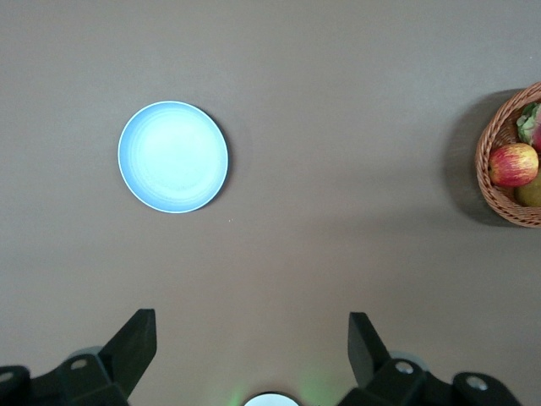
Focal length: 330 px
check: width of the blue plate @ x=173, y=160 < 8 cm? nope
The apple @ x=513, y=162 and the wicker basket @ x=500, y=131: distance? about 8 cm
